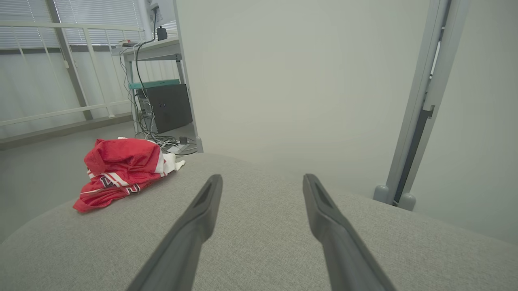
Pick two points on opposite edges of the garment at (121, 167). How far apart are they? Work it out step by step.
Actual size ≈ 11.5 cm
Opposite edges: (110, 139), (132, 193)
Size in the image = √((132 − 110)² + (193 − 139)²) = 58 px
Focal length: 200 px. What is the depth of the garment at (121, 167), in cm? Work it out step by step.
Depth = focal length × actual size ÷ size in the image = 200 × 11.5 ÷ 58 = 39.7 cm
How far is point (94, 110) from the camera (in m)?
2.489
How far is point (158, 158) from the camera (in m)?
0.428
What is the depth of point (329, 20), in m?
0.582
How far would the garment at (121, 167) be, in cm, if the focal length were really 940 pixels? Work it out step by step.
Depth = focal length × actual size ÷ size in the image = 940 × 11.5 ÷ 58 = 186.4 cm
